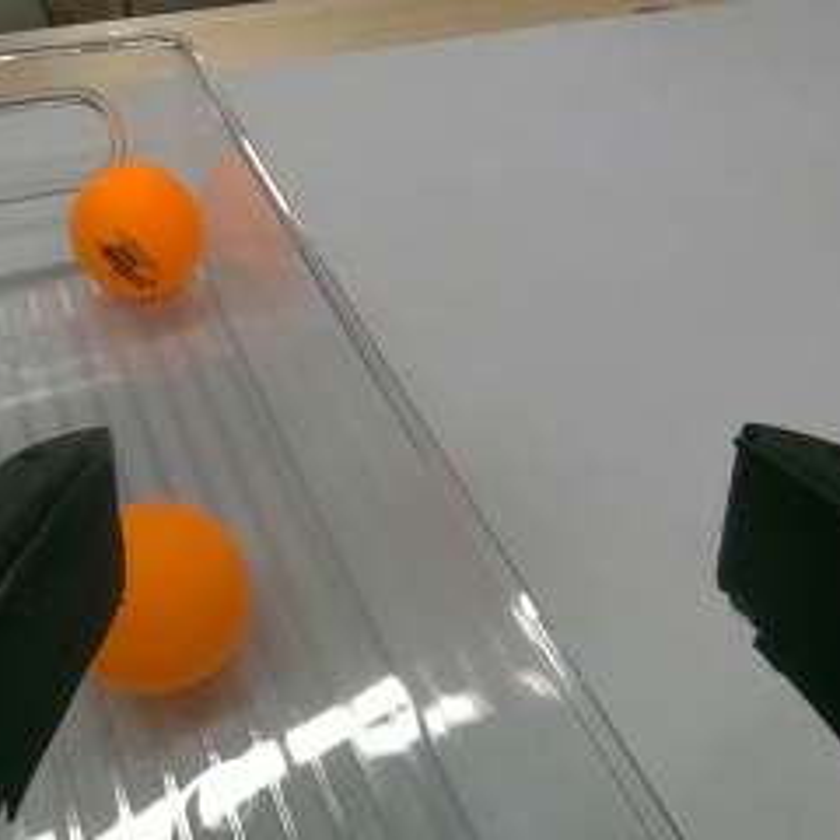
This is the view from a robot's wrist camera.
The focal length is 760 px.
> Looking at the picture, what's the actual width of the orange ball seen at (138, 215), in centimeters? Answer in a sentence.
I'd put it at 3.7 centimetres.
> Between the tray seen at (393, 719) and the orange ball seen at (138, 215), how far is it, in centimeters? Answer in a sentence.
They're about 15.2 centimetres apart.
> From this vantage point, how far off is the orange ball seen at (138, 215), in centimeters? Tell me briefly.
Maybe 21.7 centimetres.
